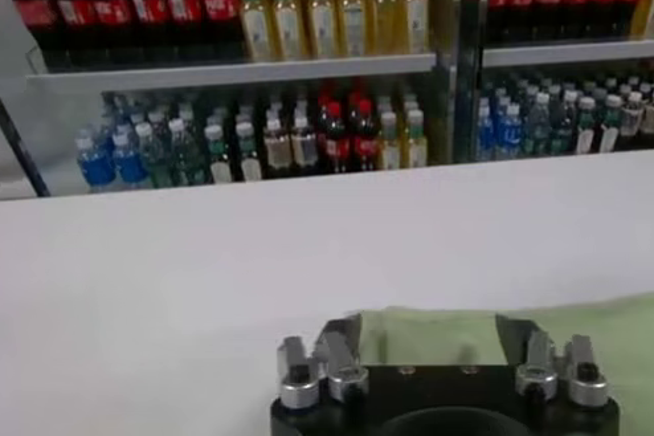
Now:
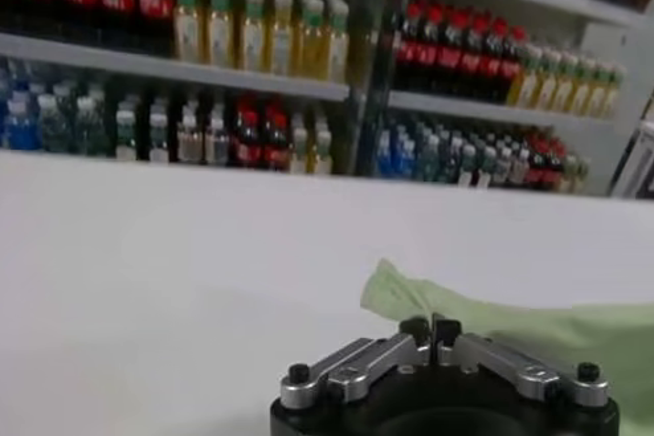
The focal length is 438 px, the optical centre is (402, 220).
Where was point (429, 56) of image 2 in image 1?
out of view
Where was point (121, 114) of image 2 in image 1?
[209, 130]
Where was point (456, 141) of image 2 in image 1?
[569, 94]
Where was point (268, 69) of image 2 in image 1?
[344, 52]
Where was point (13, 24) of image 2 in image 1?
[102, 59]
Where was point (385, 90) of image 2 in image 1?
[478, 50]
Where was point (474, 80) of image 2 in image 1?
[585, 14]
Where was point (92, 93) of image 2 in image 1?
[181, 113]
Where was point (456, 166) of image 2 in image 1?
[572, 125]
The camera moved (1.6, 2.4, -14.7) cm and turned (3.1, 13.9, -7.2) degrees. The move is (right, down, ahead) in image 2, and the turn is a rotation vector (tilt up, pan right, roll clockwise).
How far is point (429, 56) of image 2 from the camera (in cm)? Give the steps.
Match in image 1: out of view, so can't triangulate
Depth ≈ 125.1 cm
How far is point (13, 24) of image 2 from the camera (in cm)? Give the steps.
Match in image 1: (102, 59)
Lens distortion: small
With the camera's turn undone = (102, 59) rotated by (-3.1, -13.9, 7.2) degrees = (-50, 2)
Disparity in x = -50 - 13 = -63 px
Pixels from centre = -50 - 402 = -452 px
Depth = (focal length * move right - pixels from centre * move ahead) / disparity = (438 * 1.6 - (-452) * (-14.7)) / (-63) = (700.8 - 6644.4) / (-63) = -5943.6 / (-63) = 94.3 cm
